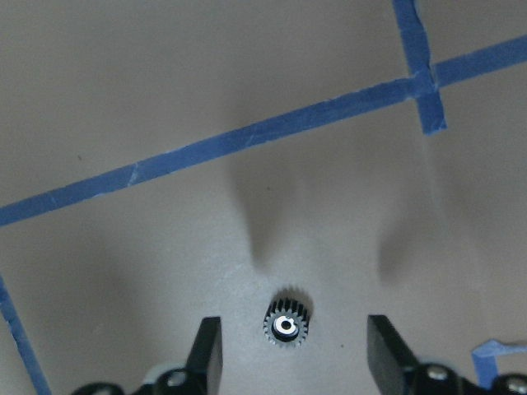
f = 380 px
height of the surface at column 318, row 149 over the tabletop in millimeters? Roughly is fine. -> Its height is 0 mm.
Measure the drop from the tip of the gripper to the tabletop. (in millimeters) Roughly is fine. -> The drop is 29 mm.
